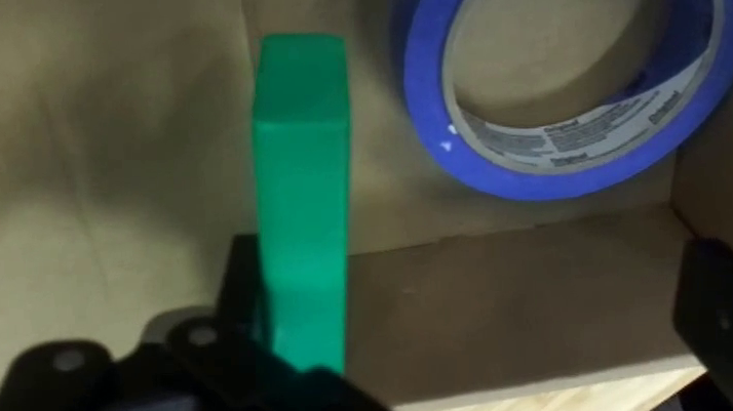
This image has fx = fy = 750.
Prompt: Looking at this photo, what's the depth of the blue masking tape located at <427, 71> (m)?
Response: 0.210

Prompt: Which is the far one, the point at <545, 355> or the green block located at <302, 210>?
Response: point at <545, 355>

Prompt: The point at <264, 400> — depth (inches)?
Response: 3.7

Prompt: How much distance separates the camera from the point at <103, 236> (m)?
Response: 0.156

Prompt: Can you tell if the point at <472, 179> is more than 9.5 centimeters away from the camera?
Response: Yes

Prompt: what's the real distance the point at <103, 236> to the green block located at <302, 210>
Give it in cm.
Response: 4.9

